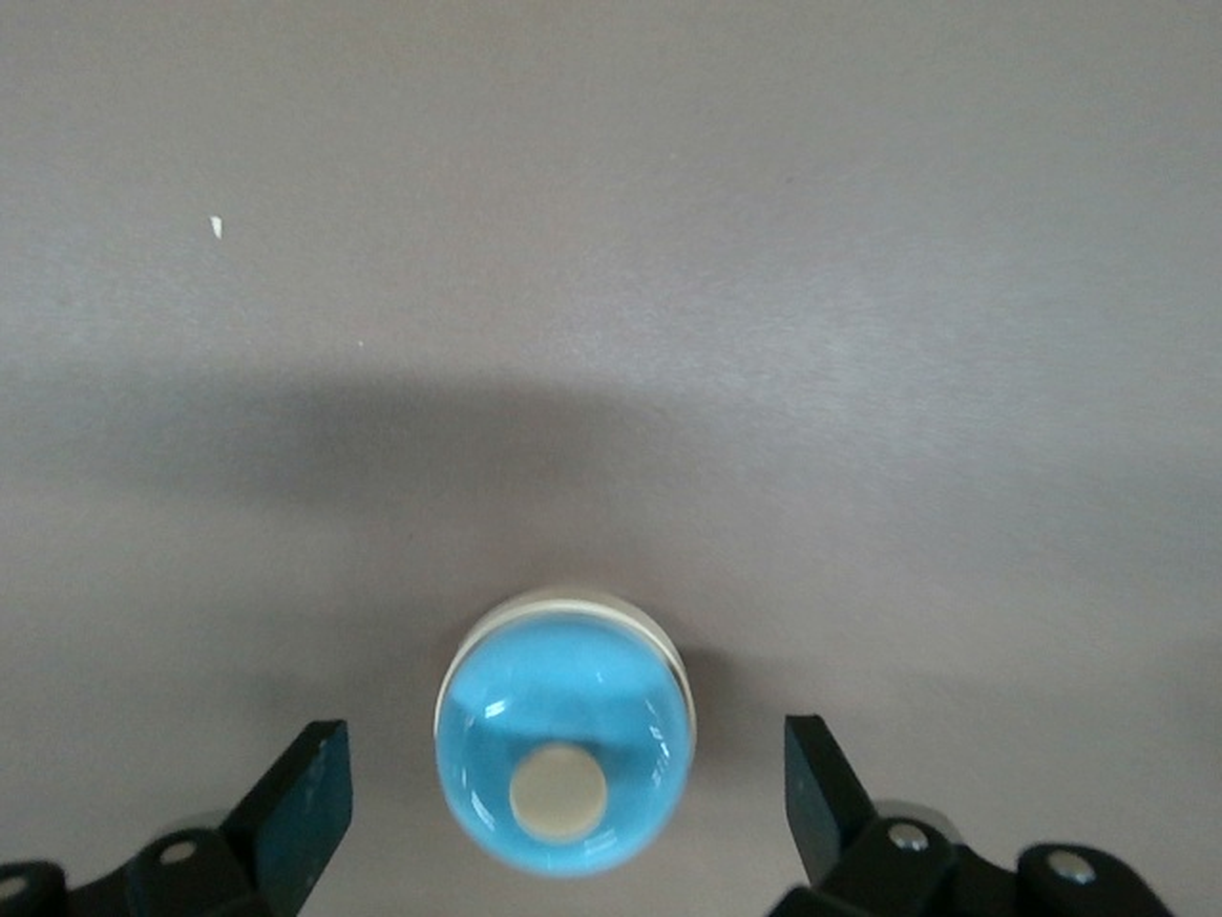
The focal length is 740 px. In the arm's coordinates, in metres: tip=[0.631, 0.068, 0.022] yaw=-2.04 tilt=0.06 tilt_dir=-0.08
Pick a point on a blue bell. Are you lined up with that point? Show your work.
Blue bell: at (566, 757)
Where the gripper would land: (566, 730)
Offset right in the picture ≈ 0.000 m
Offset up in the picture ≈ 0.000 m
Picture right, in the arm's axes = (cos(yaw), sin(yaw)) = (cos(-2.04), sin(-2.04)) = (-0.452, -0.892)
Picture up, in the arm's axes = (-sin(yaw), cos(yaw)) = (0.892, -0.452)
Move = offset right × picture right + offset up × picture up = 0.000 × (-0.452, -0.892) + 0.000 × (0.892, -0.452) = (0.000, 0.000) m
New position = tip + move = (0.631, 0.068) + (0.000, 0.000) = (0.631, 0.068) m
Distance to move = √(0.000² + 0.000²) = 0.000 m
Lined up (within 0.02 m)? 0.000 < 0.02, so yes
